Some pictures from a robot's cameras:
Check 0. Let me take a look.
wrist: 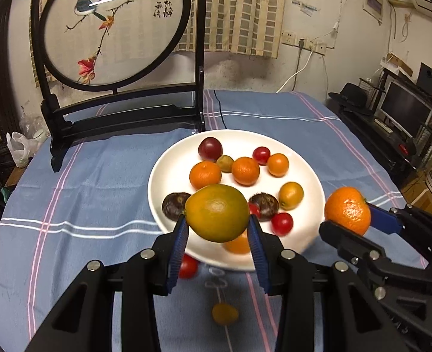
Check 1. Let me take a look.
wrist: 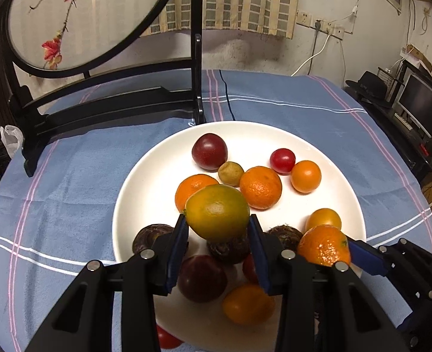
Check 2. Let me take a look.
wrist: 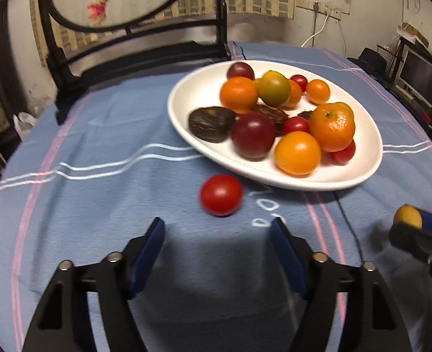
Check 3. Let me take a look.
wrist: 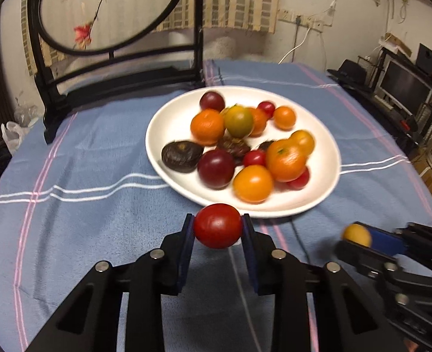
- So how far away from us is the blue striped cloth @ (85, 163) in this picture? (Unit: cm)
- 22.0 cm
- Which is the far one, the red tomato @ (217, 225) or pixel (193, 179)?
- Pixel (193, 179)
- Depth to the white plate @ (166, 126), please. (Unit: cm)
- 24.4 cm
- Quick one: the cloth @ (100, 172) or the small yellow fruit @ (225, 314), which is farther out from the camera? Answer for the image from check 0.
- The cloth
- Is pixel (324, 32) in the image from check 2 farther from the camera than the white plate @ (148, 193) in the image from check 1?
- Yes
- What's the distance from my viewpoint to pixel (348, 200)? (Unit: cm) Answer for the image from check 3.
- 19.6 cm
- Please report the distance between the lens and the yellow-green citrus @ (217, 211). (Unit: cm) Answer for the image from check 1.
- 10.1 cm
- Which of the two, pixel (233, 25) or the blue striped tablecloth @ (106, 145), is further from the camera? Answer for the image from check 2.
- Pixel (233, 25)
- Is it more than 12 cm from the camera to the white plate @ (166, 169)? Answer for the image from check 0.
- Yes
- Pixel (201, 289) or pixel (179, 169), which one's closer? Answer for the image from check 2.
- Pixel (201, 289)
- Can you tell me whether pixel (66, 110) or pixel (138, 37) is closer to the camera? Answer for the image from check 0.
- Pixel (138, 37)
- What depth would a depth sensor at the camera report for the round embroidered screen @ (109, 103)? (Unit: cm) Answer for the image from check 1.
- 24.2 cm
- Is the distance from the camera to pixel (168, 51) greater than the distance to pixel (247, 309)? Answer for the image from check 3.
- Yes
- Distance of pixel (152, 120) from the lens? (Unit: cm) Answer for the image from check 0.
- 35.7 cm
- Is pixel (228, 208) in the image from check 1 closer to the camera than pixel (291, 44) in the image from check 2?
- Yes
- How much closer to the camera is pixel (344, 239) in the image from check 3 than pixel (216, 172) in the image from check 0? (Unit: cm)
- 14.4 cm
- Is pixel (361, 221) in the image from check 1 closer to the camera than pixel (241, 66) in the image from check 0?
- Yes
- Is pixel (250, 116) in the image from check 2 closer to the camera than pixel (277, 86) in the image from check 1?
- Yes
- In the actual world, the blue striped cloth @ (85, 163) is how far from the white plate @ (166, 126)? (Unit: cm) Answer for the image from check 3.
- 13.5 cm
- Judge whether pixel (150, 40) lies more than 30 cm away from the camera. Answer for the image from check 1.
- Yes
